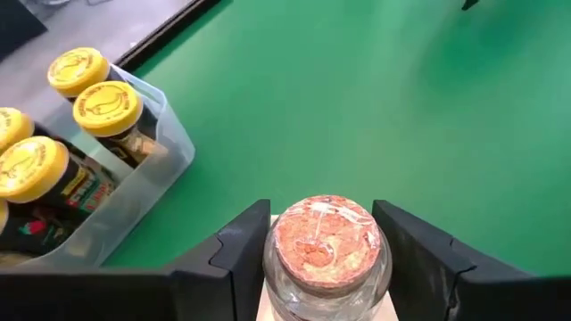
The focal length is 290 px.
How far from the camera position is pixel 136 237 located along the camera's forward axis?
286 millimetres

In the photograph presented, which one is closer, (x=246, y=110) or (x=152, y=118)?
(x=152, y=118)

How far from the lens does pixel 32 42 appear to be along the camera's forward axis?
1.92 m

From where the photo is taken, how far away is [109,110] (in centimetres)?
22.1

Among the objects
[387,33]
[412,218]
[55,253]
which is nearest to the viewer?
[412,218]

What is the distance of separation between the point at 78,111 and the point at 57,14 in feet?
8.38

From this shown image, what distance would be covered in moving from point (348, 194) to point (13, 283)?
25.3 cm

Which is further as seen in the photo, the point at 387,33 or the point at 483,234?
the point at 387,33

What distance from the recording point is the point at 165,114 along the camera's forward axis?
0.882 feet

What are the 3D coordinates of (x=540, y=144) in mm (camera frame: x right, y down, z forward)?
(232, -17, 264)

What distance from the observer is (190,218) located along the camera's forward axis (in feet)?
0.94

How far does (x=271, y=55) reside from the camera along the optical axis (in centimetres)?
37.5

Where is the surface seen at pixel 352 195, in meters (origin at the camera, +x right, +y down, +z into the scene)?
(0.060, 0.030, 0.269)

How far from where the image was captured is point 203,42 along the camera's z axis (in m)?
0.41

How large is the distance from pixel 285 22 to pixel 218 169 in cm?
23.5

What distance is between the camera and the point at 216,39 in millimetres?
407

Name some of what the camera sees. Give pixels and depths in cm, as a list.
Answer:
- orange-tan lid (326,242): 8.1 cm

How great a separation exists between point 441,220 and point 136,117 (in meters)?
0.27
